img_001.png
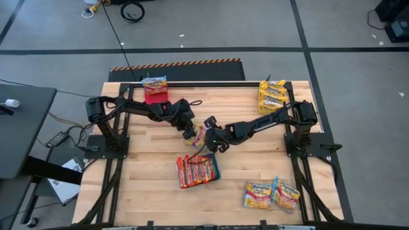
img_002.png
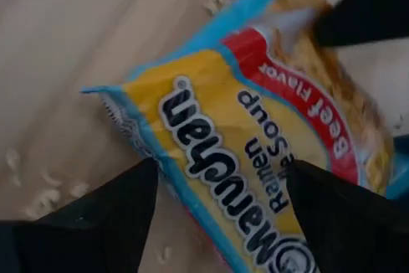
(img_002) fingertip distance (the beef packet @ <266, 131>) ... 2.4 cm
